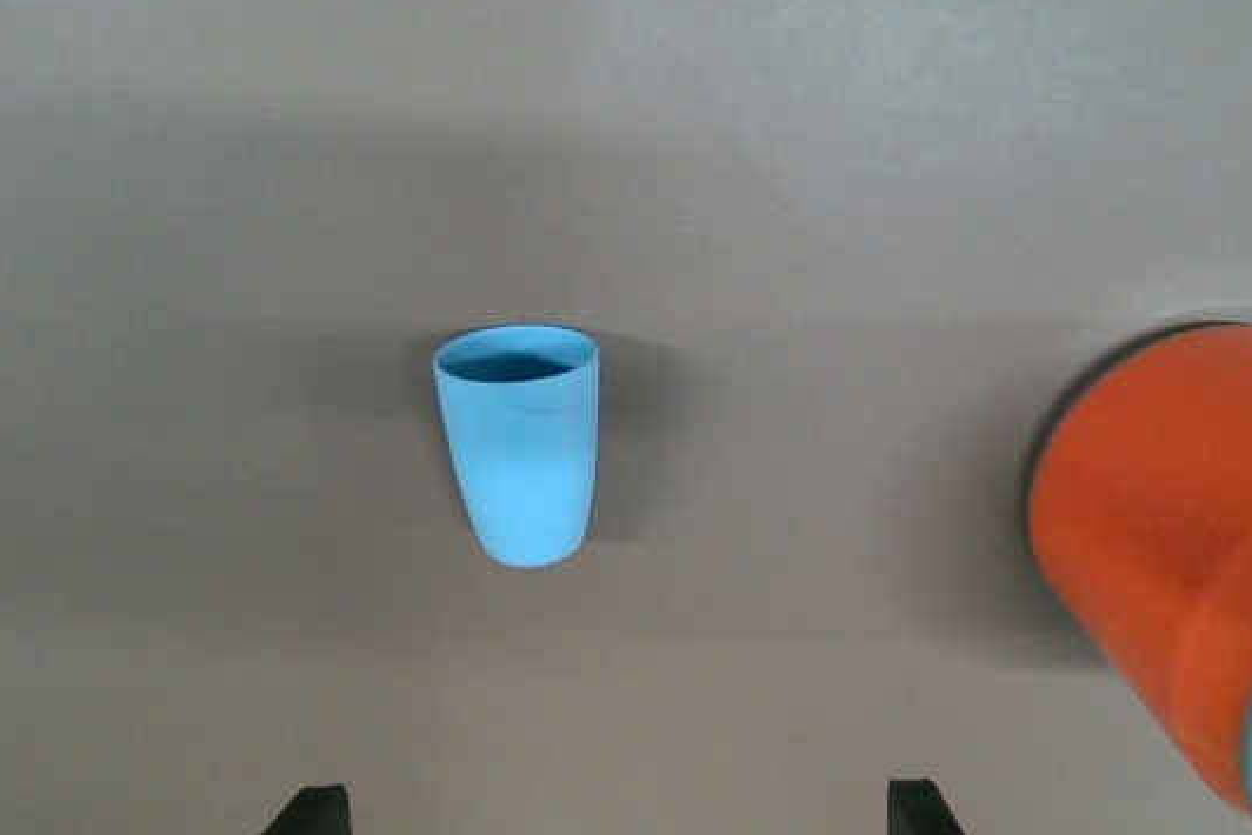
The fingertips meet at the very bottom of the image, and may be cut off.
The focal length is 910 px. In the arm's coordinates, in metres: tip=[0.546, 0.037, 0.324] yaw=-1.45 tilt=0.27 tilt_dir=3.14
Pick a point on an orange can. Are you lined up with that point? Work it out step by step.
Orange can: pixel (1227, 490)
Where the gripper would land: (673, 347)
Error right in the image ≈ 0.218 m
Error up in the image ≈ -0.023 m
Image right, in the arm's axes = (cos(yaw), sin(yaw)) = (cos(-1.45), sin(-1.45)) = (0.121, -0.993)
Image up, in the arm's axes = (-sin(yaw), cos(yaw)) = (0.993, 0.121)
Move = error right * image right + error up * image up = 0.218 * (0.121, -0.993) + (-0.023) * (0.993, 0.121) = (0.004, -0.219) m
New position = tip + move = (0.546, 0.037) + (0.004, -0.219) = (0.550, -0.182) m
Length of the move = sqrt(0.004^2 + (-0.219)^2) = 0.219 m
Lined up (within 0.02 m)? 0.219 >= 0.02, so no
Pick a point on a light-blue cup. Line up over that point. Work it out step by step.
Light-blue cup: pixel (511, 424)
Where the gripper would land: (673, 347)
Error right in the image ≈ -0.071 m
Error up in the image ≈ -0.018 m
Image right, in the arm's axes = (cos(yaw), sin(yaw)) = (cos(-1.45), sin(-1.45)) = (0.121, -0.993)
Image up, in the arm's axes = (-sin(yaw), cos(yaw)) = (0.993, 0.121)
Move = error right * image right + error up * image up = -0.071 * (0.121, -0.993) + (-0.018) * (0.993, 0.121) = (-0.026, 0.068) m
New position = tip + move = (0.546, 0.037) + (-0.026, 0.068) = (0.520, 0.105) m
Length of the move = sqrt((-0.026)^2 + 0.068^2) = 0.073 m
Lined up before moving (within 0.02 m)? 0.073 >= 0.02, so no
